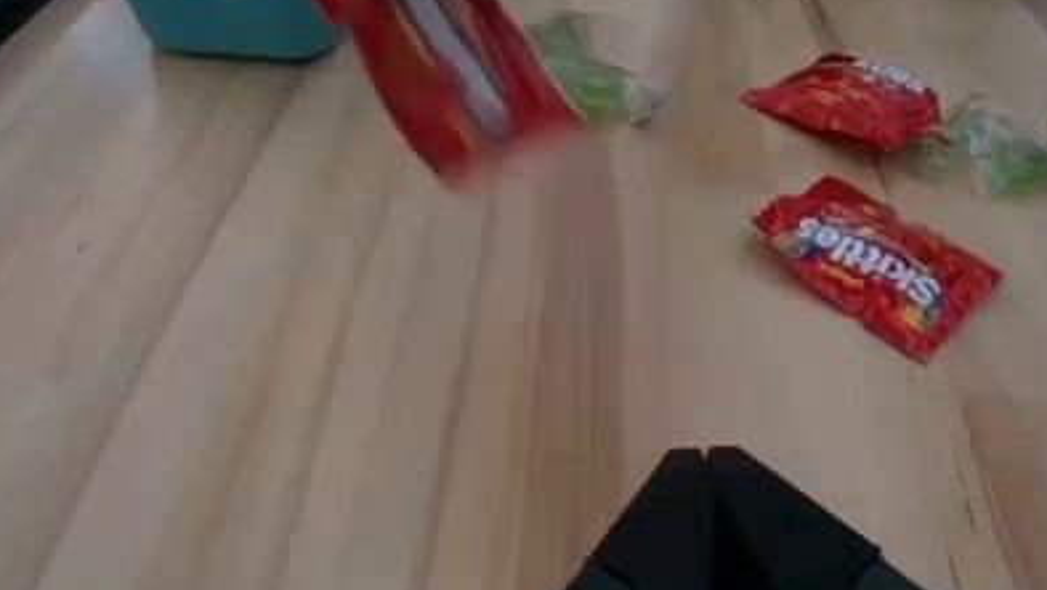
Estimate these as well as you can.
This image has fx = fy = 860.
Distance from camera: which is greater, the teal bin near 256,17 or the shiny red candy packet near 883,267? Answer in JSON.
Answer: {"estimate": "teal bin"}
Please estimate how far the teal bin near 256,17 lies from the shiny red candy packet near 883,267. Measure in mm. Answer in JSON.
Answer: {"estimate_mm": 275}
